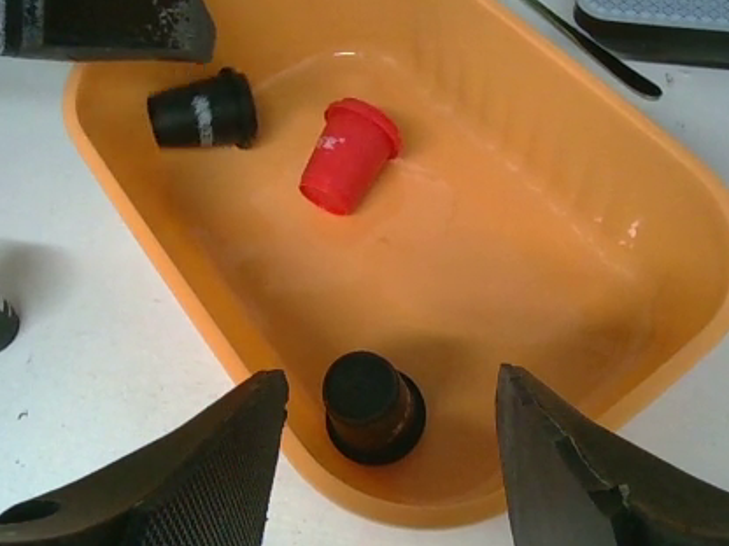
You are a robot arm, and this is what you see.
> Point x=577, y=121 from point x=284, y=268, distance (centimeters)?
13.3
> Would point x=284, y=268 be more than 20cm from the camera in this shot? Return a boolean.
true
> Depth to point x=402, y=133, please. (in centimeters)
32.5
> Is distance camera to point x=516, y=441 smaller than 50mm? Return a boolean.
false
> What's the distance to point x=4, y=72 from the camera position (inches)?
14.8
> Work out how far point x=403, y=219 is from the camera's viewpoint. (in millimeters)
301
